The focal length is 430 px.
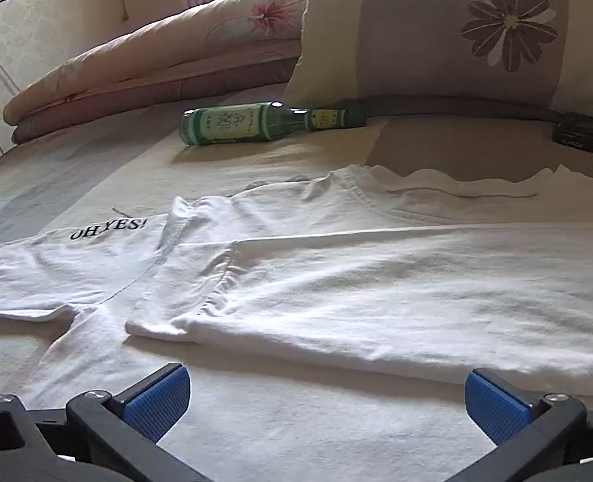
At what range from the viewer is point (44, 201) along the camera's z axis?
1.757 ft

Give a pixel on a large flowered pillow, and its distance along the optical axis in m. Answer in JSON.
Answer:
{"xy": [518, 18], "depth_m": 0.374}

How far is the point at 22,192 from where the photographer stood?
0.624m

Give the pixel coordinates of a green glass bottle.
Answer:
(251,123)

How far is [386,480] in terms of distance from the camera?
139 millimetres

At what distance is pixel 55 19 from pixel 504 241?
245.8cm

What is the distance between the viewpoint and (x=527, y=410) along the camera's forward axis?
0.086 m

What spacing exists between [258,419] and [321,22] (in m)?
0.496

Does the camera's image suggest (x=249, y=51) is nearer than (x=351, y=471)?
No

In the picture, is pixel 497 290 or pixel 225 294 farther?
pixel 225 294

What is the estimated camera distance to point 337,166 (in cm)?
39.7

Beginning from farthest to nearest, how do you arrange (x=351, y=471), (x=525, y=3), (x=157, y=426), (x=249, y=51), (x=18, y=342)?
(x=249, y=51), (x=525, y=3), (x=18, y=342), (x=351, y=471), (x=157, y=426)

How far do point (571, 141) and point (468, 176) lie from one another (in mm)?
138

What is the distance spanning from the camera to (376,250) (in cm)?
26.3

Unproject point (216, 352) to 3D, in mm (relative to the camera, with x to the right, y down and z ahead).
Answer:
(-42, 58, 217)

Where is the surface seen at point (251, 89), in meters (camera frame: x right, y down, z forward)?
(-0.093, -0.306, 0.834)

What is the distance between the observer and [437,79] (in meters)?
0.451

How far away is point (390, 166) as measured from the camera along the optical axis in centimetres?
37.0

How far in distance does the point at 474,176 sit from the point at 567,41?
213mm
